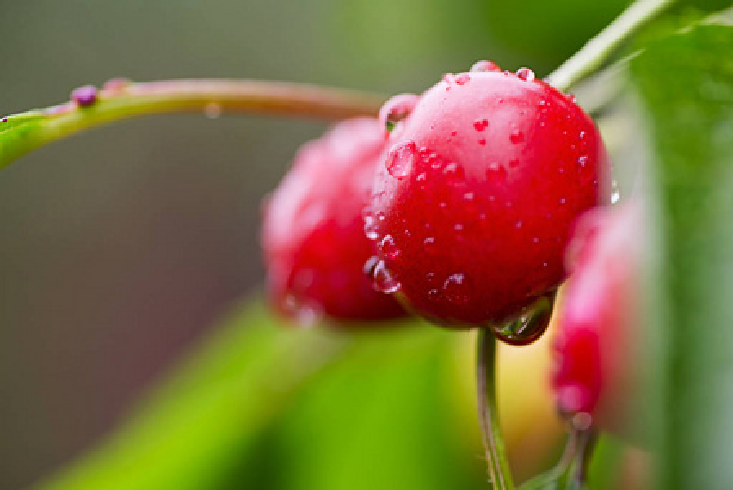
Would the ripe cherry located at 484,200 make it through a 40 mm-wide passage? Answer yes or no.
Yes.
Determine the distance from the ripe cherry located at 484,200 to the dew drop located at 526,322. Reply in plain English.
From the ripe cherry located at 484,200 to the dew drop located at 526,322 it is 10 mm.
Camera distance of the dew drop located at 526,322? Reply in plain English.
Seen from the camera, the dew drop located at 526,322 lies at a depth of 120 mm.
